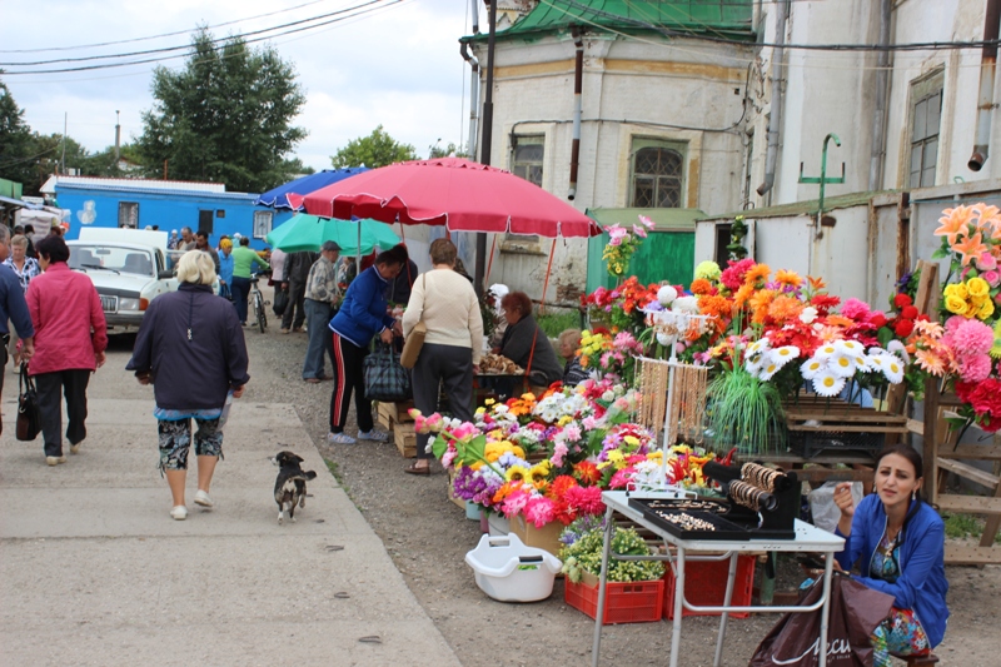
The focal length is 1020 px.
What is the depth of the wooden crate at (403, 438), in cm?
916.4
